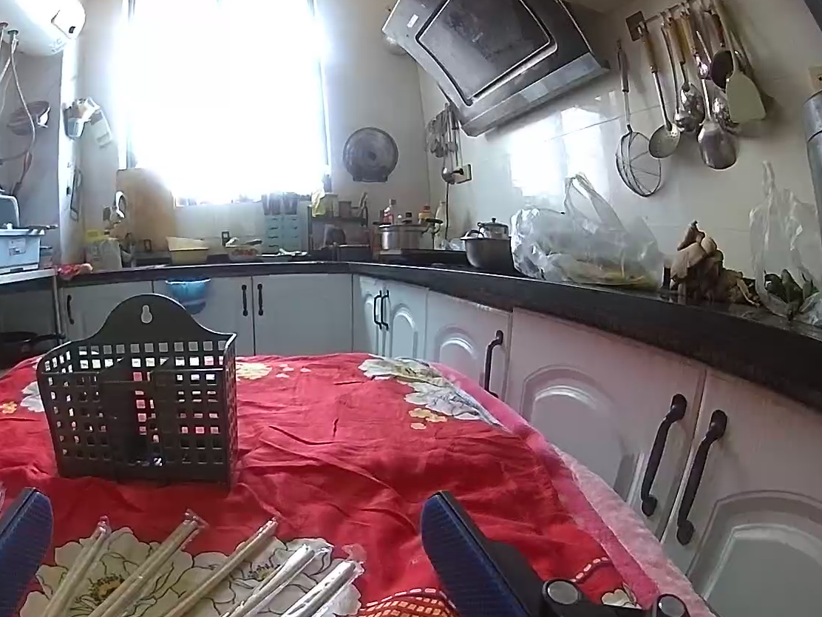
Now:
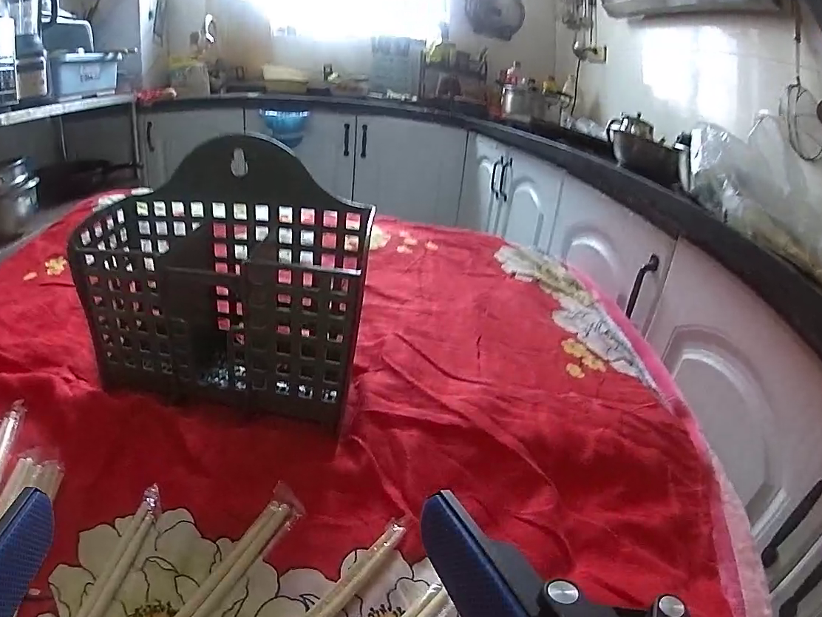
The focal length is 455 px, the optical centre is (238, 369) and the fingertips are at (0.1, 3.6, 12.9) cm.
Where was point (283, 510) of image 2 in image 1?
[193, 524]
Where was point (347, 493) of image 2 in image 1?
[236, 513]
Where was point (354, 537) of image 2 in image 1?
[243, 534]
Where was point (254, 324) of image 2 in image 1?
[162, 414]
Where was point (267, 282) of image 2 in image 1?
[169, 384]
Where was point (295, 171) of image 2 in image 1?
[184, 316]
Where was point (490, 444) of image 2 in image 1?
[338, 472]
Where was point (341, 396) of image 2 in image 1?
[227, 461]
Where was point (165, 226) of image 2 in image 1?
[99, 362]
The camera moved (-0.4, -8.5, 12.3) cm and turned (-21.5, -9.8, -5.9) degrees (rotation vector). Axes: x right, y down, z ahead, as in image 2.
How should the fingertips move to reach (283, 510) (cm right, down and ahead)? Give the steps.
In image 1: (193, 524)
Lens distortion: small
With the camera's turn undone = (193, 524) rotated by (21.5, 9.8, 5.9) degrees = (266, 346)
Parallax in y = 346 - 510 = -164 px
Pixels from centre = 346 - 369 = -23 px
Depth = (focal length × move down - pixels from centre × move ahead) / parallax = (455 × (-8.5) - (-23) × 12.3) / (-164) = (-3867.5 - (-282.9)) / (-164) = -3584.6 / (-164) = 21.9 cm
Right of the camera ≈ 2.3 cm
Down from the camera ≈ 7.0 cm
From the fingertips = (right, down, depth) - fingertips = (2.3, 7.0, 21.9) - (0.1, 3.6, 12.9) = (2.2, 3.4, 9.0) cm
If I closed now, would that point be between the fingertips? no
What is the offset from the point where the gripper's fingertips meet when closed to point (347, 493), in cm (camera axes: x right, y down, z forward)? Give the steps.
In image 1: (236, 513)
Lens distortion: small
With the camera's turn undone = (236, 513) rotated by (21.5, 9.8, 5.9) degrees = (308, 341)
Parallax in y = 341 - 493 = -152 px
Pixels from centre = 341 - 369 = -28 px
Depth = (focal length × move down - pixels from centre × move ahead) / parallax = (455 × (-8.5) - (-28) × 12.3) / (-152) = (-3867.5 - (-344.4)) / (-152) = -3523.1 / (-152) = 23.2 cm
Right of the camera ≈ 5.9 cm
Down from the camera ≈ 6.6 cm
From the fingertips = (right, down, depth) - fingertips = (5.9, 6.6, 23.2) - (0.1, 3.6, 12.9) = (5.8, 3.0, 10.3) cm
If I closed now, would that point be between the fingertips? no
